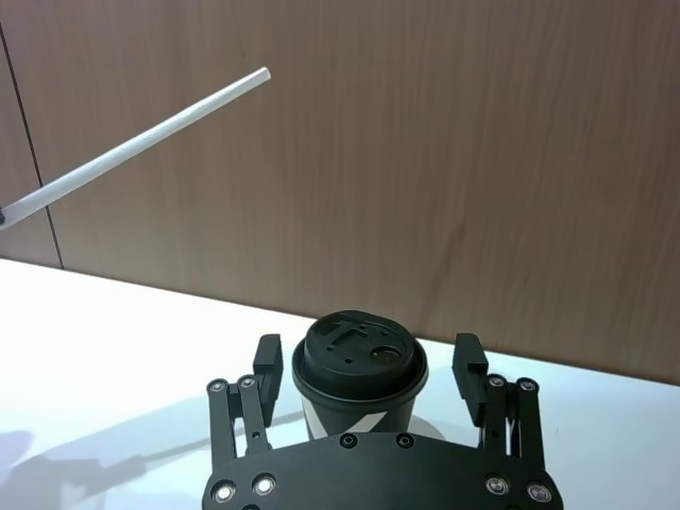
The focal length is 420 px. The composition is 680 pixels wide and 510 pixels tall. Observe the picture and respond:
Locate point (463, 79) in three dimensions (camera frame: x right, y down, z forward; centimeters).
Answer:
(10.9, -15.8, 37.1)

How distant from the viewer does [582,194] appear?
376 millimetres

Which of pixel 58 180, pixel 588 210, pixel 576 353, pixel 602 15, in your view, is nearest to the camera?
pixel 58 180

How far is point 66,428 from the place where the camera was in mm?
351

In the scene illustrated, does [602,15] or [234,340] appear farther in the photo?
[234,340]

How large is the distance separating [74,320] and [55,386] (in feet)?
0.419

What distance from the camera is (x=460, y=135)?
15.34 inches

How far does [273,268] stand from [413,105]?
0.814 feet

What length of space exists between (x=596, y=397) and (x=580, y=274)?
0.386 feet

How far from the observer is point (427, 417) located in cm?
37.0

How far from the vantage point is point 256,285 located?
529 mm

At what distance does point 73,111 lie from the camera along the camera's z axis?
518 millimetres

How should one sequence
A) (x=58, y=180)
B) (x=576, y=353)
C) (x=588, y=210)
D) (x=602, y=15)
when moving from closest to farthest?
(x=58, y=180) → (x=602, y=15) → (x=588, y=210) → (x=576, y=353)

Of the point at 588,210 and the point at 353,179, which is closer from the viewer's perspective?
the point at 588,210

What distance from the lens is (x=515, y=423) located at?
5.37 inches

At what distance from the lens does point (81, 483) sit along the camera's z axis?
0.305 meters

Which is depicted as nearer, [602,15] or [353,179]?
[602,15]

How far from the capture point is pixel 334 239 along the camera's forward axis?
47.1 cm

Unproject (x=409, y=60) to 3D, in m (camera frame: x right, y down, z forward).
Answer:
(0.062, -0.178, 0.379)

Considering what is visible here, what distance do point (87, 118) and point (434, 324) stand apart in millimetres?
491

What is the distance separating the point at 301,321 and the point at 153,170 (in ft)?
0.855

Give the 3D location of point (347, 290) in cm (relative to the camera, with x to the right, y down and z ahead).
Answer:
(0.7, 4.1, 49.0)

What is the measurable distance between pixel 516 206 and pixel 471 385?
292 millimetres
